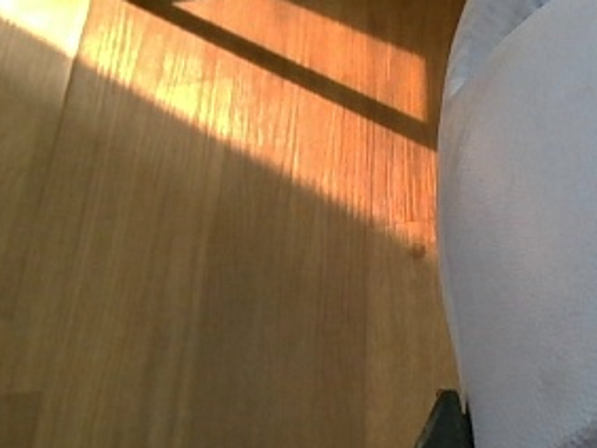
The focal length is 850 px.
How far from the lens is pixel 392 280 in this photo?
0.550 m

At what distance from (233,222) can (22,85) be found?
0.257 metres

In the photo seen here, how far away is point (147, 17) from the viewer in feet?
2.454

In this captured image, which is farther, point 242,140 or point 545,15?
point 242,140

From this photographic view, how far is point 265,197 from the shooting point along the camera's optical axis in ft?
2.015

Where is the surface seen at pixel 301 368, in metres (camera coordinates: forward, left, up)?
(0.537, -0.003, -0.091)

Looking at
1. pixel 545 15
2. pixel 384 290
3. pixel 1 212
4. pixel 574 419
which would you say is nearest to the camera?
pixel 574 419

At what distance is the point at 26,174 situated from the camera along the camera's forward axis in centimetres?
69.3

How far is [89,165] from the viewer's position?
67.9 centimetres

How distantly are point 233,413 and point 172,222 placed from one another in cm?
15.8

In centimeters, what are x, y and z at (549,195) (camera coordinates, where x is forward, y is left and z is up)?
(7.7, -2.4, 0.3)

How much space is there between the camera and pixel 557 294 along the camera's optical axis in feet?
0.234

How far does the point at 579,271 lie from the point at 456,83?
6.3 centimetres

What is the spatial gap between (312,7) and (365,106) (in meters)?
0.120

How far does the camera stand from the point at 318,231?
1.926 ft

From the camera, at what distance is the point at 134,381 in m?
0.569

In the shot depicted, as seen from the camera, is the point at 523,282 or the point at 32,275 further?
the point at 32,275

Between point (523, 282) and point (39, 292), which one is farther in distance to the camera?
point (39, 292)

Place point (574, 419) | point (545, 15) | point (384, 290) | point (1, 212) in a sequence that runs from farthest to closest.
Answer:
point (1, 212) > point (384, 290) > point (545, 15) > point (574, 419)

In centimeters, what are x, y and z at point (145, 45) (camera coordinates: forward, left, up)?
(73.1, 12.5, 14.9)

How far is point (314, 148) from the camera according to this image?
0.624 meters

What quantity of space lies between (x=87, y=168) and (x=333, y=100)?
197 mm
